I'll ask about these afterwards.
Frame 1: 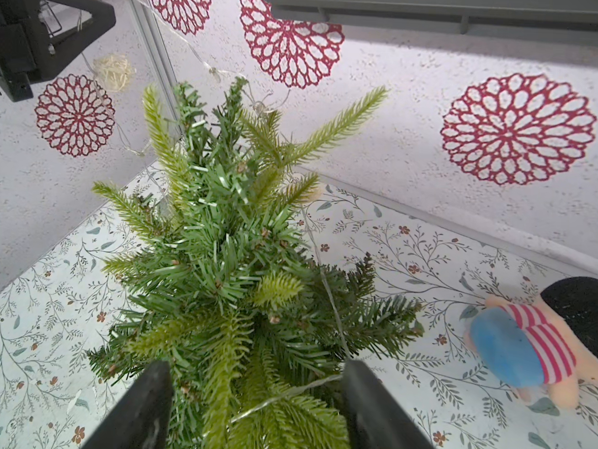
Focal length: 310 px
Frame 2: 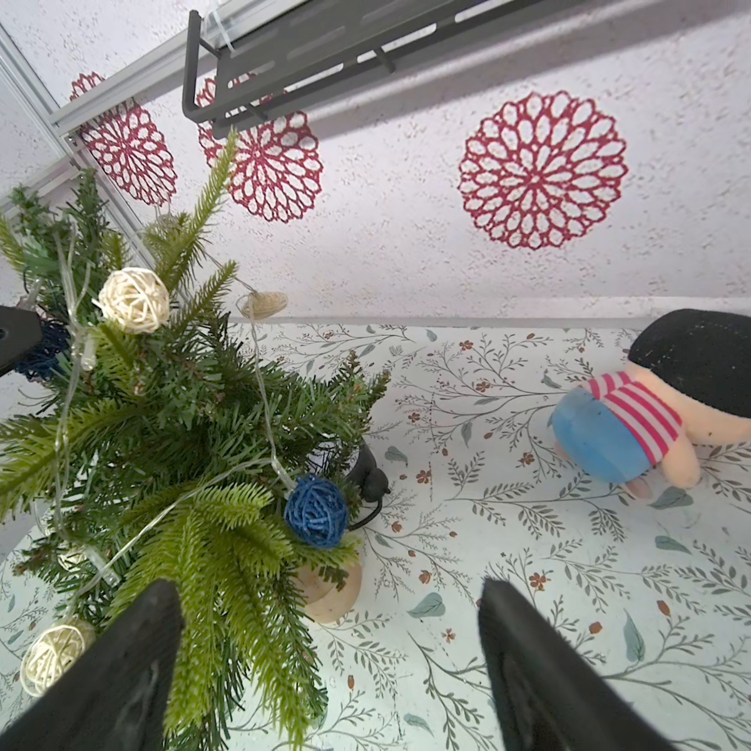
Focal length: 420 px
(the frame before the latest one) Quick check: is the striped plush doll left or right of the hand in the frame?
right

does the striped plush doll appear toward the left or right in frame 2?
right

